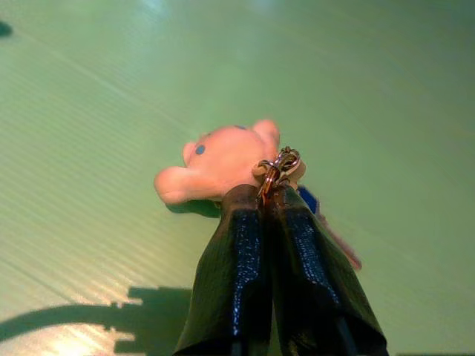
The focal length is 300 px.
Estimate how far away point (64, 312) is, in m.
0.095
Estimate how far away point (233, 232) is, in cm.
6.9
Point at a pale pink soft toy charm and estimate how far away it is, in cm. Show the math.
Position in the image: (220, 161)
Opposite edges: (155, 187), (278, 143)
Span in pixels = √((278 - 155)² + (187 - 143)²) = 131 px
Actual span ≈ 5.2 cm
Depth = focal length × actual span / span in pixels = 300 × 5.2 / 131 = 11.9 cm
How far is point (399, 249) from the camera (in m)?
0.126
